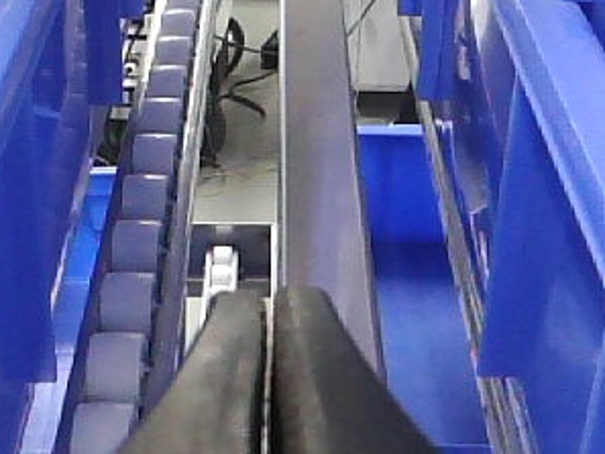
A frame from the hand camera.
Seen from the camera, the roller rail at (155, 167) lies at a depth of fifty centimetres.
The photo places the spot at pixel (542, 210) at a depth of thirty-two centimetres.
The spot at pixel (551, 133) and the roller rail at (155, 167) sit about twenty-nine centimetres from each other.
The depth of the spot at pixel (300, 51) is fifty-seven centimetres.
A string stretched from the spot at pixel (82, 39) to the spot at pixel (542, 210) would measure twenty-two centimetres.
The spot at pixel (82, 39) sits forty-three centimetres from the camera.
